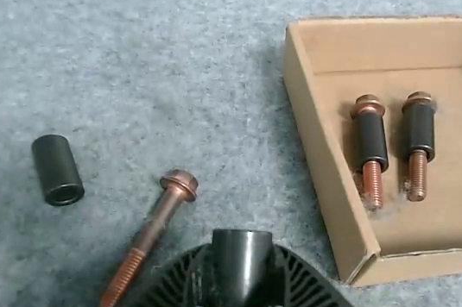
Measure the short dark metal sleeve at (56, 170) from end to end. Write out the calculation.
True size: about 3.7 cm
Edge pixels: (46, 136), (67, 204)
Size in the image = sqrt((67 - 46)^2 + (204 - 136)^2) = 71 px
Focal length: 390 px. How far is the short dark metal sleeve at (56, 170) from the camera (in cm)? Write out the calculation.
Depth = focal length * true size / size in the image = 390 * 3.7 / 71 = 20.3 cm
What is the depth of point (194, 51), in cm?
26.8
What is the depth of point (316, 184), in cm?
20.8
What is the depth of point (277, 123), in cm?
23.9
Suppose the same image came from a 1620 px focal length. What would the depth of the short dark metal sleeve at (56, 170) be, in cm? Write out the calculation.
Depth = focal length * true size / size in the image = 1620 * 3.7 / 71 = 84.4 cm
